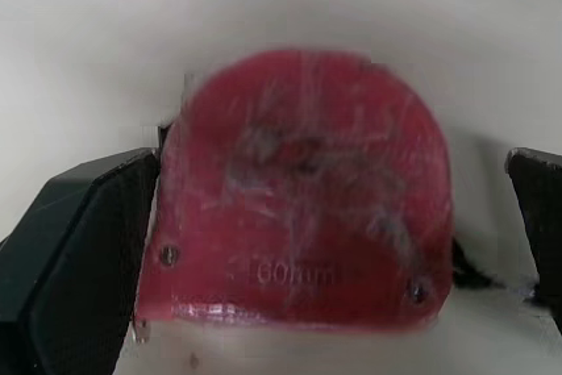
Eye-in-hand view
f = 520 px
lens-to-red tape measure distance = 9.3 centimetres
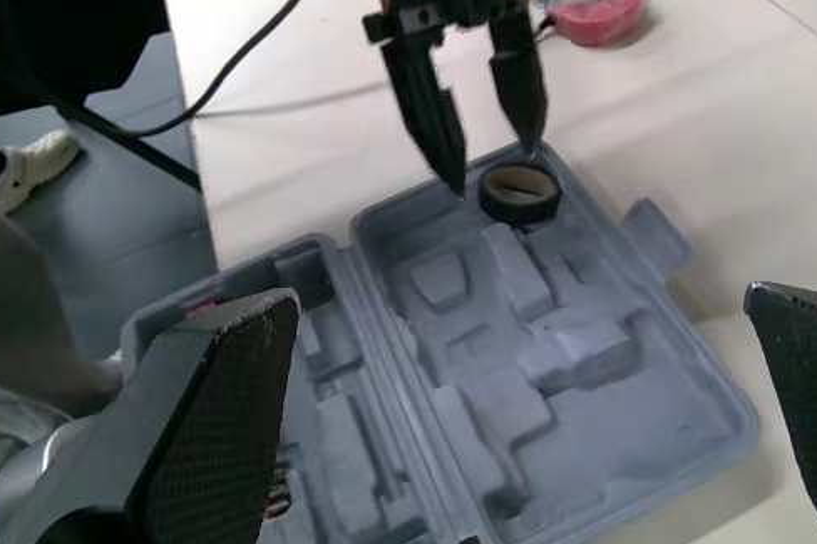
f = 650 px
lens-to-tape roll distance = 34.1 centimetres
